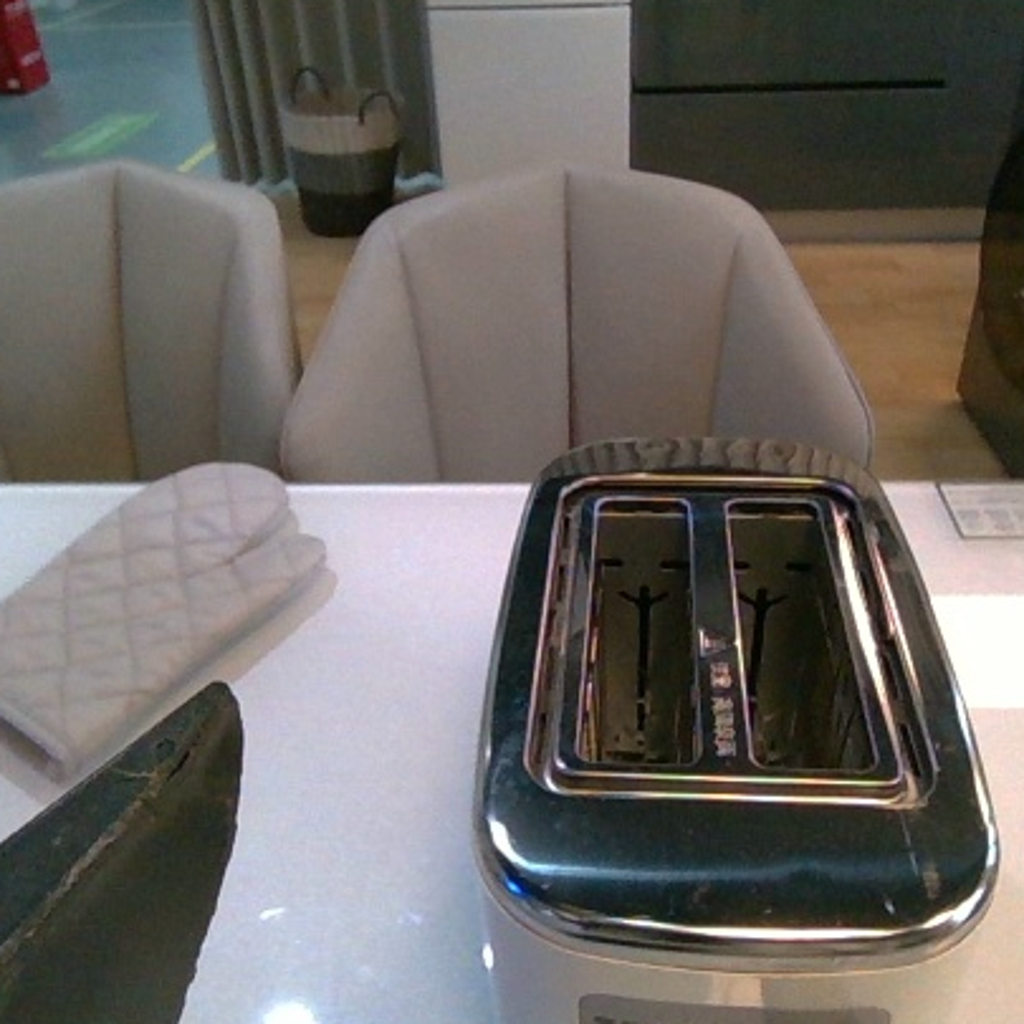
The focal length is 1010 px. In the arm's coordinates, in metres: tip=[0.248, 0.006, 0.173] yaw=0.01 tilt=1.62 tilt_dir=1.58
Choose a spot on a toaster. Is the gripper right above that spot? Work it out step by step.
Toaster: at (737, 744)
Going straight down, the gripper lands: below the picture
Gap right in the picture ≈ 0.037 m
Gap up in the picture ≈ 0.162 m
Picture right, in the arm's axes = (cos(yaw), sin(yaw)) = (cos(0.01), sin(0.01)) = (1.000, 0.010)
Picture up, in the arm's axes = (-sin(yaw), cos(yaw)) = (-0.010, 1.000)
Move = gap right × picture right + gap up × picture up = 0.037 × (1.000, 0.010) + 0.162 × (-0.010, 1.000) = (0.035, 0.162) m
Target = tip + move = (0.248, 0.006) + (0.035, 0.162) = (0.283, 0.168) m
Length of the move = √(0.035² + 0.162²) = 0.166 m
Lined up (within 0.02 m)? 0.166 ≥ 0.02, so no
